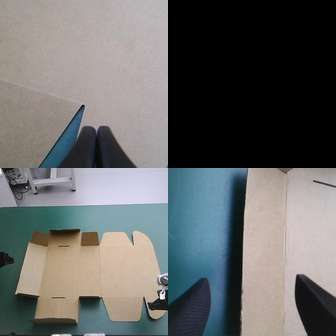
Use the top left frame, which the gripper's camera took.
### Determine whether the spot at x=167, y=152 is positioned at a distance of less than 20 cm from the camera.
no

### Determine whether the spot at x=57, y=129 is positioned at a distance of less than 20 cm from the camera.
no

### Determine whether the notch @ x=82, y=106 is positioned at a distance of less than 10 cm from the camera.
no

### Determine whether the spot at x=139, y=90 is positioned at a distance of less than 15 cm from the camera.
no

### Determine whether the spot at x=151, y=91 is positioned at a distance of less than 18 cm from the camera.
no

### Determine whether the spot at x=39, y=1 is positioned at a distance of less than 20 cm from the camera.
no

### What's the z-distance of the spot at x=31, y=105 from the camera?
about 26.1 cm

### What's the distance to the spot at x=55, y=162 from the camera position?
about 24.8 cm

